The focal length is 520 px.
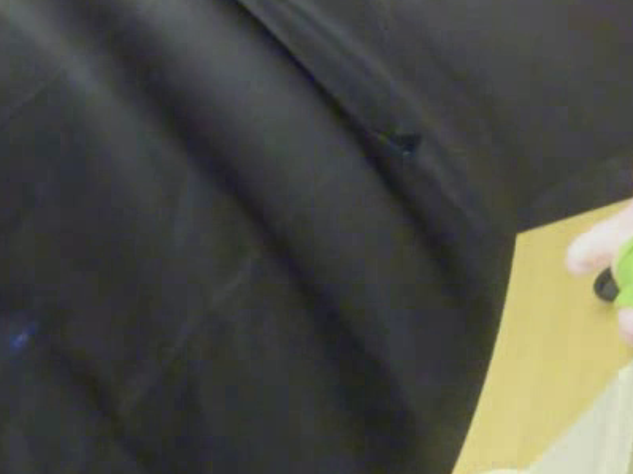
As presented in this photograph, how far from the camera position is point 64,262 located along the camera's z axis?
0.52 metres

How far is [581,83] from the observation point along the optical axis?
633 mm

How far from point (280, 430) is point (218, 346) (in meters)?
0.16

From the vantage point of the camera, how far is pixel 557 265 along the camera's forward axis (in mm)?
583

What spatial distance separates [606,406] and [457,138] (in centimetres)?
59.8

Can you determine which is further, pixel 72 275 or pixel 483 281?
pixel 483 281

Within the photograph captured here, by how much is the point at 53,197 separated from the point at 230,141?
0.25 m

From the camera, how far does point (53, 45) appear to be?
577 mm

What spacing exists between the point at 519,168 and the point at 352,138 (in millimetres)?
259

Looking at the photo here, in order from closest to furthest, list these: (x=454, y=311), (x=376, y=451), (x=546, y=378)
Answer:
1. (x=546, y=378)
2. (x=376, y=451)
3. (x=454, y=311)

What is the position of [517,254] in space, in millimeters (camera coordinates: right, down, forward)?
(271, 16, 662)

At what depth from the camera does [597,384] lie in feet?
1.34

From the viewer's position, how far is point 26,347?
0.47m

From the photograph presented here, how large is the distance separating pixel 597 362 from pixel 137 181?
1.781ft

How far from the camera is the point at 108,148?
0.58 m

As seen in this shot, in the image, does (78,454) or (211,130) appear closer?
(78,454)

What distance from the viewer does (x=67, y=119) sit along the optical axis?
560 millimetres

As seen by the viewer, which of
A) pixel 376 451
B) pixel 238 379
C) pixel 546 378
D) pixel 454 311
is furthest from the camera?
pixel 454 311

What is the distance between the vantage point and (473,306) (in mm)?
876

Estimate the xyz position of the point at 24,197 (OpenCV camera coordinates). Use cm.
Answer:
(-31.5, -6.0, 50.9)

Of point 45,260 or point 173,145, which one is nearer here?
point 45,260

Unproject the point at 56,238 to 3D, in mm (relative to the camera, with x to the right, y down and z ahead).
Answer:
(-280, -4, 517)

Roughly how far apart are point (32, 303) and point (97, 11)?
1.563 ft
